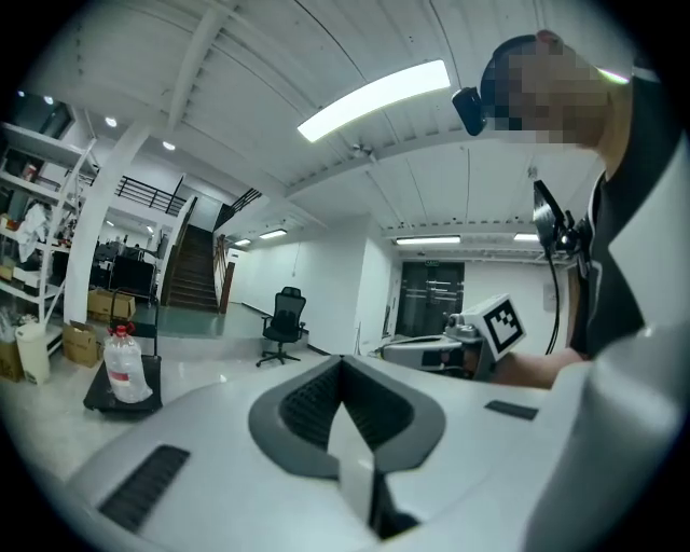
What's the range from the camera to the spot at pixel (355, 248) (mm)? 3113 mm
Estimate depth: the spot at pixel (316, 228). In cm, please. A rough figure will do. 389 cm
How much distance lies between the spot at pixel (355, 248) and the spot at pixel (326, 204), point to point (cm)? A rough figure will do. 103 cm
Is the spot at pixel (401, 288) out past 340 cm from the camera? yep
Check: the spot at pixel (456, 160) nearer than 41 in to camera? nope
